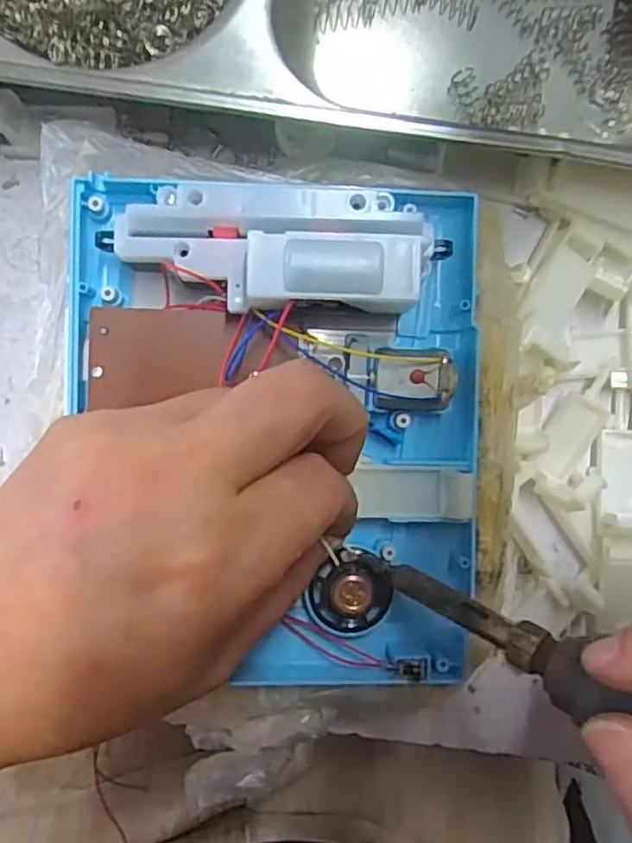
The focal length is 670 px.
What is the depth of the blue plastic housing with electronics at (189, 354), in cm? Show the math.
Edge pixels: (270, 184), (270, 685)
True size ~ 15.8 cm
Size in the image = 685 - 184 = 501 px
Distance = focal length * true size / size in the image = 670 * 15.8 / 501 = 21.1 cm
